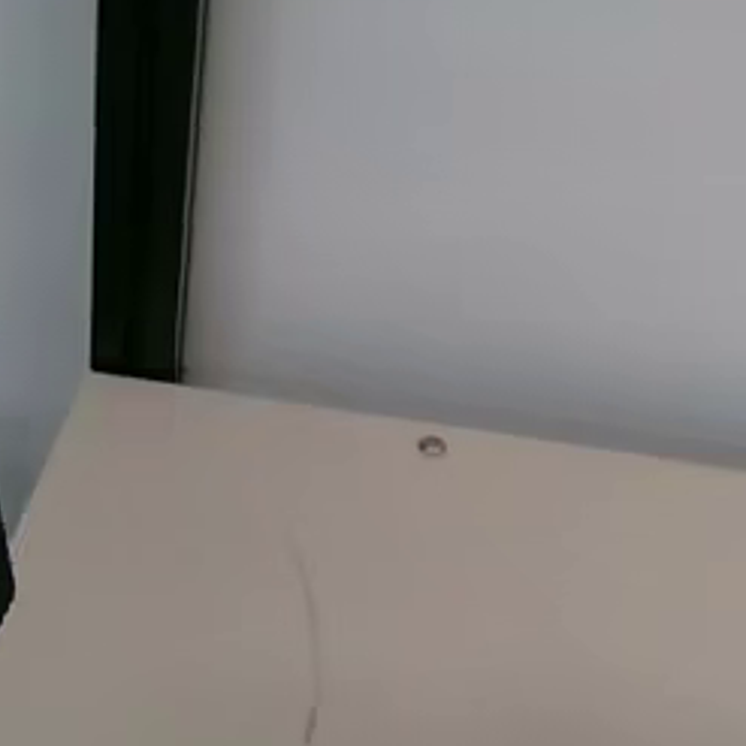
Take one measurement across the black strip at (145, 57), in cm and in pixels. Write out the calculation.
Real size: about 4.1 cm
Edge pixels: (97, 54), (199, 61)
Size in the image = sqrt((199 - 97)^2 + (61 - 54)^2) = 102 px
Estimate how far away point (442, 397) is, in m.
0.63
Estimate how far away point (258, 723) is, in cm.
42.3
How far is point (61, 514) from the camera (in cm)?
48.5
